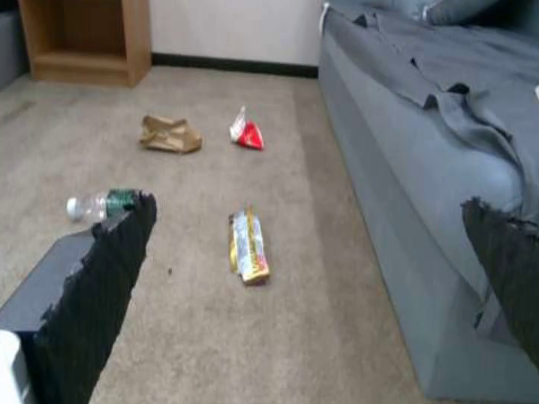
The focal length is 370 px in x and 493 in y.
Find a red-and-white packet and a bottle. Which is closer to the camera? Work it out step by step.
Red-and-white packet: at (246, 134), depth ~ 117.9 cm
Bottle: at (98, 207), depth ~ 80.9 cm
Depths: 80.9 < 117.9
Closer to the camera: bottle
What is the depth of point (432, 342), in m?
0.534
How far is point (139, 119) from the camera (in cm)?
128.5
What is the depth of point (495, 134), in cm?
40.0
